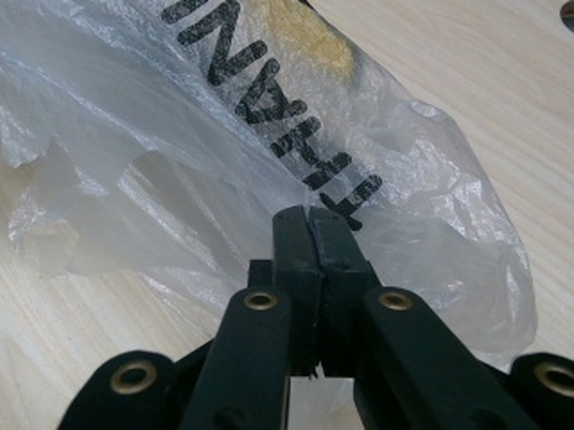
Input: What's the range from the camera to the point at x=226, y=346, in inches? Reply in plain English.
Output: Seen from the camera, the point at x=226, y=346 lies at a depth of 2.4 inches.
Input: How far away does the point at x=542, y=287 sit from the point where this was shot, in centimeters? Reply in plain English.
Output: The camera is separated from the point at x=542, y=287 by 22.2 centimeters.
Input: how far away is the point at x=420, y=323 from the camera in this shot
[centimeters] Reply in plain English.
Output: The point at x=420, y=323 appears at a camera distance of 6.7 centimeters.
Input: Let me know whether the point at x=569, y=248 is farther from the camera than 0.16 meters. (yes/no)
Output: Yes.
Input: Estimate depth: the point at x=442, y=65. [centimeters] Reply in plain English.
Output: The camera is separated from the point at x=442, y=65 by 28.5 centimeters.
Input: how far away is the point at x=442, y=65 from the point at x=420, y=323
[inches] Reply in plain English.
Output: The actual distance between the point at x=420, y=323 and the point at x=442, y=65 is close to 10.5 inches.
